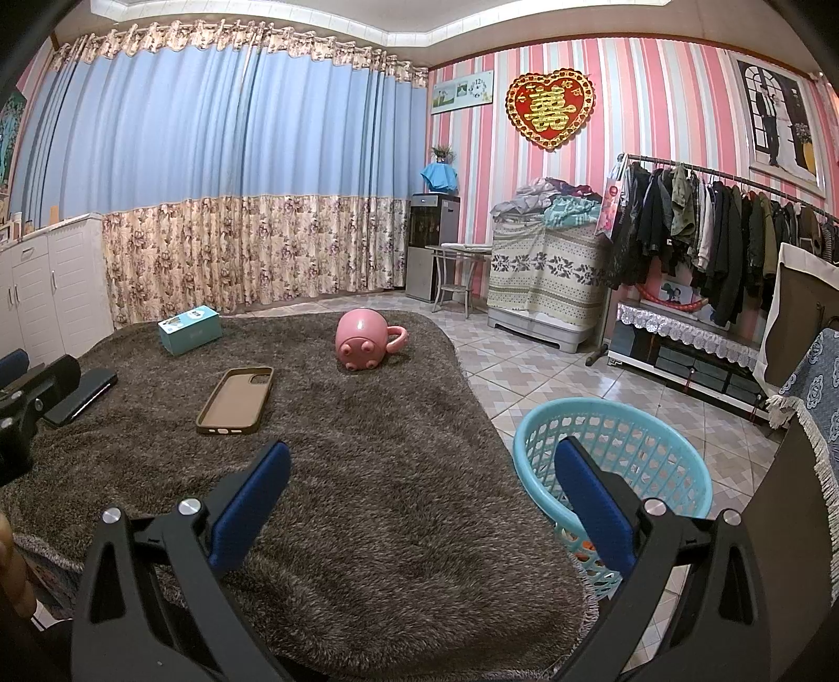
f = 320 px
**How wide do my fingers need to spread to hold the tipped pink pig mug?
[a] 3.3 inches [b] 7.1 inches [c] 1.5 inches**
[a]

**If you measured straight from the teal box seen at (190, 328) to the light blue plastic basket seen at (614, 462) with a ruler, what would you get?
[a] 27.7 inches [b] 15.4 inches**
[a]

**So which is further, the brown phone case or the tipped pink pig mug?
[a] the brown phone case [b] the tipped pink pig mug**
[b]

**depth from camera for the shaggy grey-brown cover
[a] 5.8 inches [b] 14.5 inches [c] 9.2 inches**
[c]

